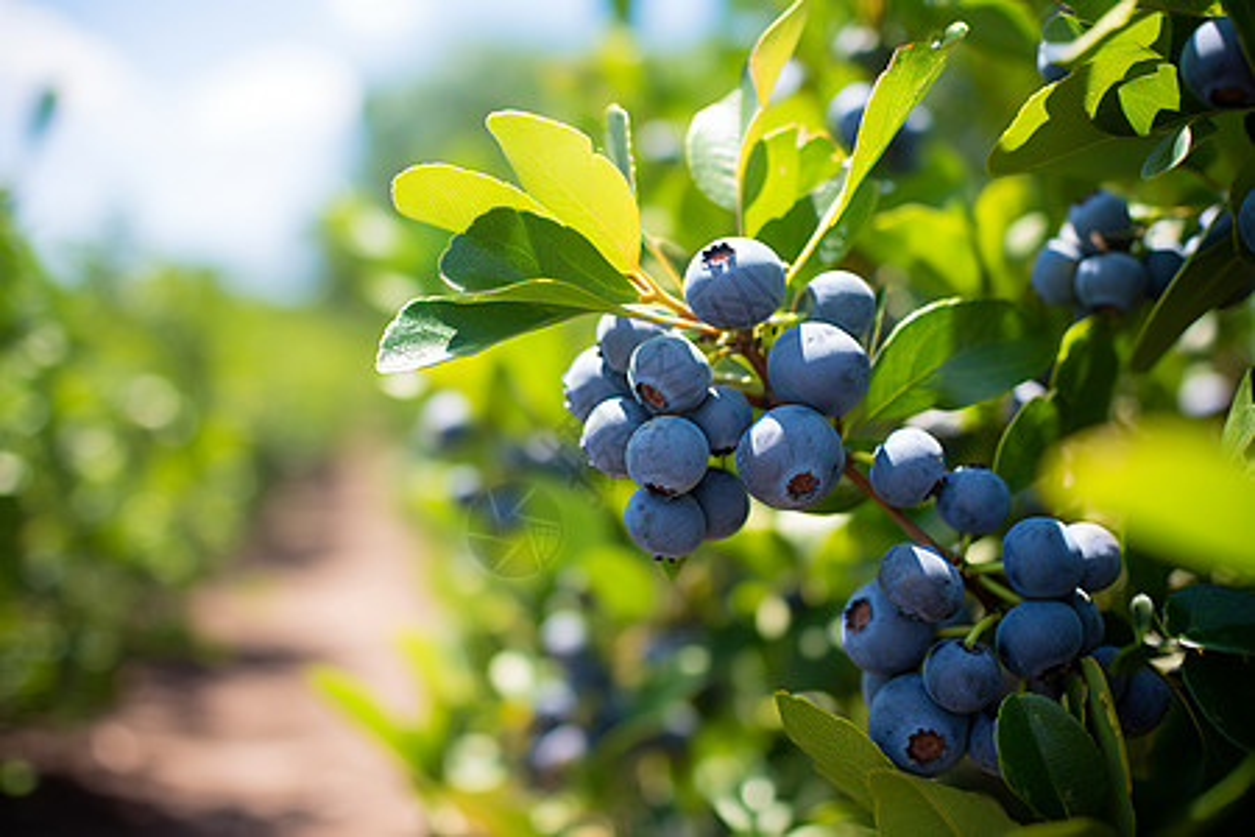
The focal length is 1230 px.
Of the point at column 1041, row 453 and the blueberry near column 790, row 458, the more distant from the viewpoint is the point at column 1041, row 453.
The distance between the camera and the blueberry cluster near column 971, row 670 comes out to 18 cm.
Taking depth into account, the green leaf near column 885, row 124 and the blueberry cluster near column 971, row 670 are 8 cm apart.
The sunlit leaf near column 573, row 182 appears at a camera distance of 19 cm.
